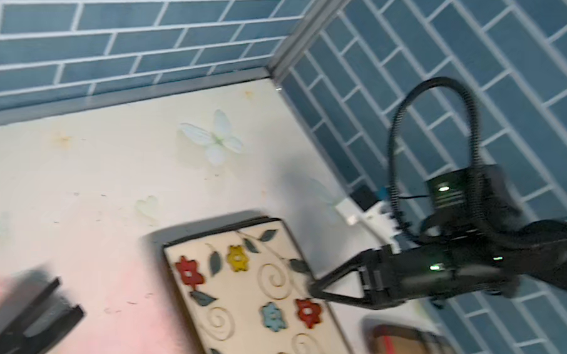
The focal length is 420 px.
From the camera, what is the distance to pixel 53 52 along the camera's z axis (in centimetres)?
45.1

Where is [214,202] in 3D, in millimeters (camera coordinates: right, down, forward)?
(-98, 34, 585)

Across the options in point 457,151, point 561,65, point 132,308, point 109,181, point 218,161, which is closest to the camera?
point 132,308

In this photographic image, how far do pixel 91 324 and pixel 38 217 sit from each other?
124 mm

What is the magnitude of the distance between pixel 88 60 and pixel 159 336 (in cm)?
33.2

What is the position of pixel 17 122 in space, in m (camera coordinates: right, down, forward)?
(-0.312, -0.066, 0.443)

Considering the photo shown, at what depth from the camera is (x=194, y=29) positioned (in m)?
0.627

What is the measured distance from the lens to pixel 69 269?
0.394 m

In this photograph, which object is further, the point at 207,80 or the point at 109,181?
the point at 207,80

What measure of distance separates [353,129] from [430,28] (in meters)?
0.180

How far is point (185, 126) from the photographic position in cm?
62.4

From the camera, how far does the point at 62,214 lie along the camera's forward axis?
1.375ft

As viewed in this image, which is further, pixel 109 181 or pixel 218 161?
pixel 218 161

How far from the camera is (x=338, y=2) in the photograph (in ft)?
2.687

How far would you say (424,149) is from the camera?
31.64 inches

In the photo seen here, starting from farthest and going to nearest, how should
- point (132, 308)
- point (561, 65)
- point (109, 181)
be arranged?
point (561, 65) → point (109, 181) → point (132, 308)

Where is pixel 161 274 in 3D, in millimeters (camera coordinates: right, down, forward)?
(-142, 107, 472)

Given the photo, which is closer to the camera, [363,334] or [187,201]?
[187,201]

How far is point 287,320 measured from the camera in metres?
0.551

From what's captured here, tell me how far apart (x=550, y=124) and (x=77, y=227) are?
0.639m

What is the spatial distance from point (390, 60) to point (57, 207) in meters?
0.593

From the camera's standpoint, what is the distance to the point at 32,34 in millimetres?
407

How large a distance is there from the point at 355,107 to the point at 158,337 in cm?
55.9
